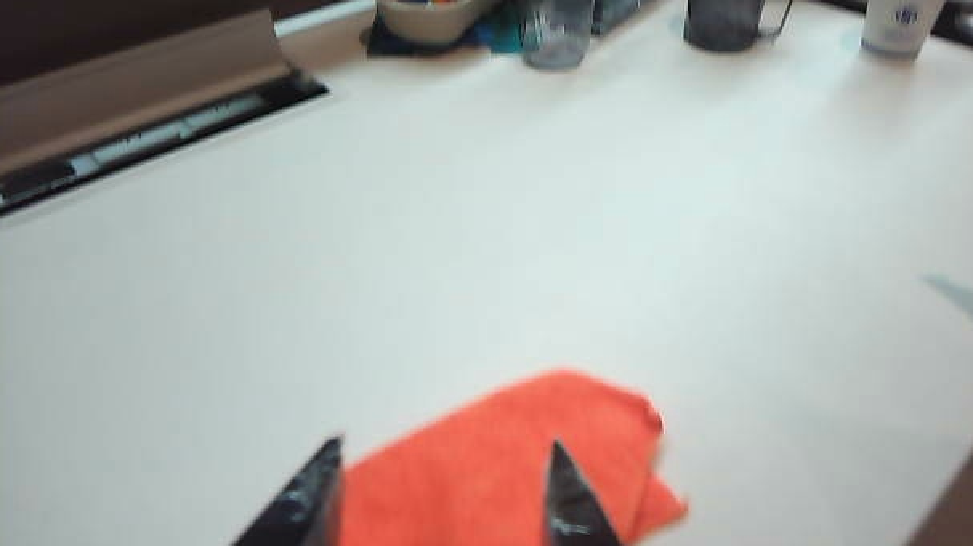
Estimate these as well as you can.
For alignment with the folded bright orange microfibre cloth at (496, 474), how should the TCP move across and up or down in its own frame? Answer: Left by 0.1 cm and down by 21.5 cm.
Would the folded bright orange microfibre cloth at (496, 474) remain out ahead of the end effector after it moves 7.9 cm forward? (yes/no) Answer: Yes.
